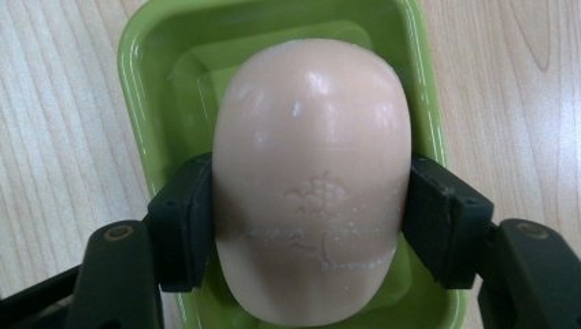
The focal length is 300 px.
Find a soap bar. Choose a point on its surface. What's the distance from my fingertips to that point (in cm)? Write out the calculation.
Where the fingertips would meet: at (313, 181), depth ~ 11.2 cm
Soap bar: at (313, 137), depth ~ 7.2 cm
Forward = object depth - fingertip depth = 7.2 - 11.2 = -4.0 cm
Right of the fingertips ~ -0.3 cm
Down from the fingertips ~ -1.3 cm
Distance = sqrt(forward**2 + right**2 + down**2) = sqrt((-4.0)**2 + (-0.3)**2 + (-1.3)**2) = 4.2 cm
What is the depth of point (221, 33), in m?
0.11
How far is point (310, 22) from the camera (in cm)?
11.7
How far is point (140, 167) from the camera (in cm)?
12.1
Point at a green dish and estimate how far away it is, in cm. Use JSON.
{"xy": [191, 37], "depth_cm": 10.5}
